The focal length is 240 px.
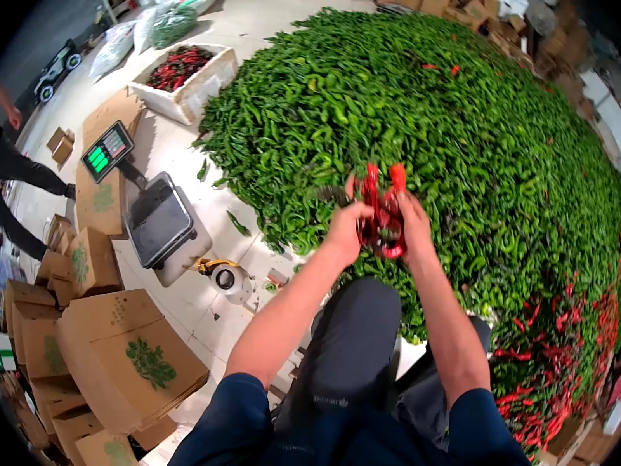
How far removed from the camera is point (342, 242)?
384 millimetres

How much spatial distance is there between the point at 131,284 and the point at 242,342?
2.846ft

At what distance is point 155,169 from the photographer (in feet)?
3.150

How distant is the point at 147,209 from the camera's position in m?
0.820

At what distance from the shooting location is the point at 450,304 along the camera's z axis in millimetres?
335

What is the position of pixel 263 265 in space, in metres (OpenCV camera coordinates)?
(-0.172, 0.118, 0.846)

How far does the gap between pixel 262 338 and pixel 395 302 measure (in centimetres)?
23.1

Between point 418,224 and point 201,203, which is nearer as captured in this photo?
point 418,224

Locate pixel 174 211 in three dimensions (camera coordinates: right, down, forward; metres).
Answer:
(-0.529, -0.086, 0.815)

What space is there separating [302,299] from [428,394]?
1.325 feet

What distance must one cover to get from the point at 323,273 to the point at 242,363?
7.56 inches

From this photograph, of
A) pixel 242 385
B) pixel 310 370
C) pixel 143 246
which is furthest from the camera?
pixel 143 246

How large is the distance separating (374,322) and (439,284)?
0.421 ft

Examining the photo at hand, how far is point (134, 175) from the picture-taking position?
0.892 meters

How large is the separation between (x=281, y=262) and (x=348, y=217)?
0.516 meters

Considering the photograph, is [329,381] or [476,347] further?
[329,381]

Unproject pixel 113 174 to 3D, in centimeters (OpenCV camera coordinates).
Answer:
(-95.6, -28.2, 83.2)

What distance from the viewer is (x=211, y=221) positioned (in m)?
0.898

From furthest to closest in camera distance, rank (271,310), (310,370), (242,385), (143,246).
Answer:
1. (143,246)
2. (310,370)
3. (271,310)
4. (242,385)

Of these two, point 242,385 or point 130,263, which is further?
point 130,263

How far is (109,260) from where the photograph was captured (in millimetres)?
802

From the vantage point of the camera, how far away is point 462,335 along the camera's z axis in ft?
0.995

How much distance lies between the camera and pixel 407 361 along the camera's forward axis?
0.736 metres
